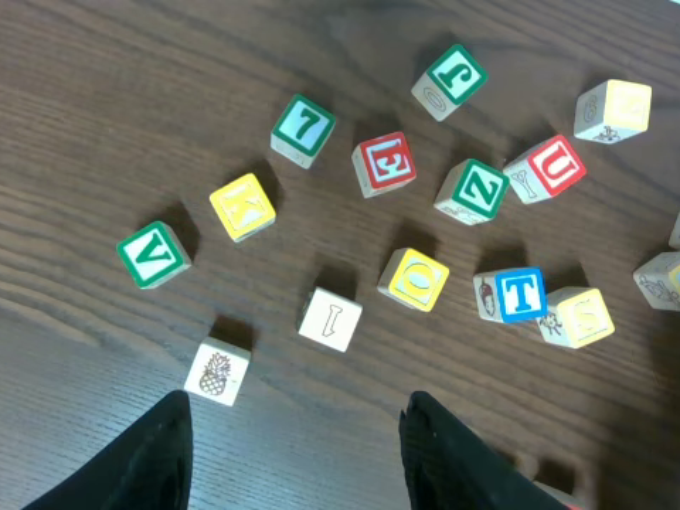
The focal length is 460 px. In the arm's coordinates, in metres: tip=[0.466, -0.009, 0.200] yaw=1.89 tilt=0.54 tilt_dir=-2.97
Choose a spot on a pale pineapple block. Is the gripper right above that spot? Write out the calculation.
Pale pineapple block: pixel (223, 360)
Where the gripper would land: (263, 332)
Error right in the image ≈ -0.025 m
Error up in the image ≈ -0.014 m
Image right, in the arm's axes = (cos(yaw), sin(yaw)) = (cos(1.89), sin(1.89)) = (-0.314, 0.949)
Image up, in the arm's axes = (-sin(yaw), cos(yaw)) = (-0.949, -0.314)
Move = error right × image right + error up × image up = -0.025 × (-0.314, 0.949) + (-0.014) × (-0.949, -0.314) = (0.021, -0.019) m
New position = tip + move = (0.466, -0.009) + (0.021, -0.019) = (0.487, -0.028) m
Length of the move = √(0.021² + (-0.019)²) = 0.028 m
Lined up (within 0.02 m)? 0.028 ≥ 0.02, so no
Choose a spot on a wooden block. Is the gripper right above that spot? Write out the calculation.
Wooden block: pixel (305, 126)
Where the gripper would land: (263, 332)
Error right in the image ≈ 0.022 m
Error up in the image ≈ 0.125 m
Image right, in the arm's axes = (cos(yaw), sin(yaw)) = (cos(1.89), sin(1.89)) = (-0.314, 0.949)
Image up, in the arm's axes = (-sin(yaw), cos(yaw)) = (-0.949, -0.314)
Move = error right × image right + error up × image up = 0.022 × (-0.314, 0.949) + 0.125 × (-0.949, -0.314) = (-0.126, -0.018) m
New position = tip + move = (0.466, -0.009) + (-0.126, -0.018) = (0.340, -0.027) m
Length of the move = √((-0.126)² + (-0.018)²) = 0.127 m
Lined up (within 0.02 m)? 0.127 ≥ 0.02, so no
